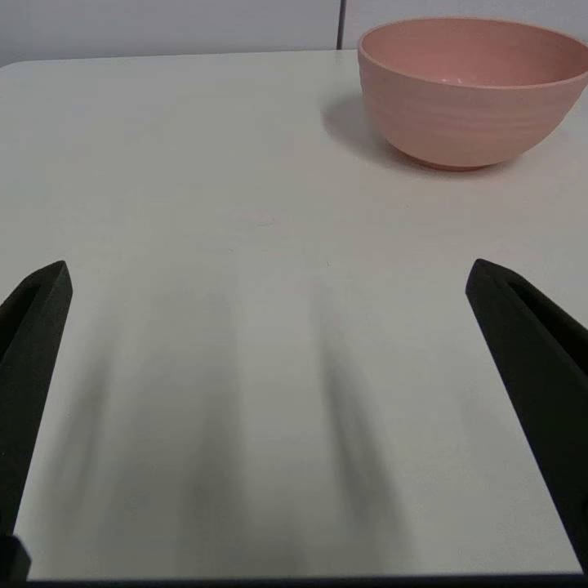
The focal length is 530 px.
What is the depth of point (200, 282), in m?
0.284
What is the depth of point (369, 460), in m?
0.202
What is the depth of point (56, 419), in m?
0.220
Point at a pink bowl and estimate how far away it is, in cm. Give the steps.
Position in the image: (474, 89)
Opposite edges: (362, 93), (581, 93)
Span in pixels = 581 - 362 = 219 px
Real span: about 12.8 cm
Depth = focal length * real span / span in pixels = 530 * 12.8 / 219 = 31.0 cm
